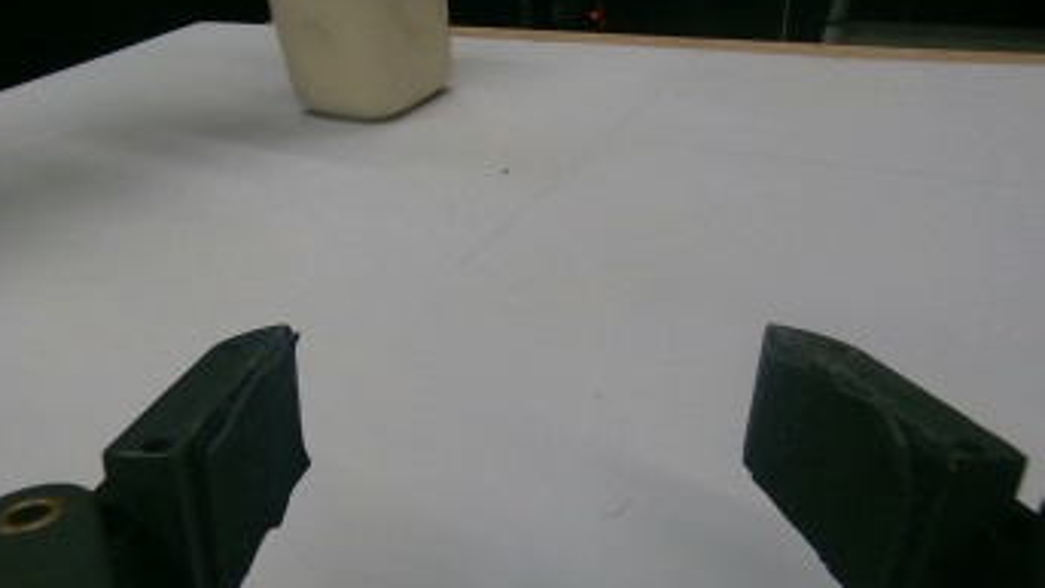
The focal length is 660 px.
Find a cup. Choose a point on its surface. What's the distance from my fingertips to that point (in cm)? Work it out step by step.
Where the fingertips would meet: pixel (523, 388), depth ≈ 11.2 cm
Cup: pixel (361, 47), depth ≈ 35.0 cm
Ahead = object depth - fingertip depth = 35.0 - 11.2 = 23.8 cm
Right of the fingertips ≈ -6.7 cm
Down from the fingertips ≈ -16.7 cm
Distance = √(ahead² + right² + down²) = √(23.8² + (-6.7)² + (-16.7)²) = 29.8 cm
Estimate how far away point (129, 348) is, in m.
0.23
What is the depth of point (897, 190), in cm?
26.0
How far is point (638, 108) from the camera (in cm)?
35.6
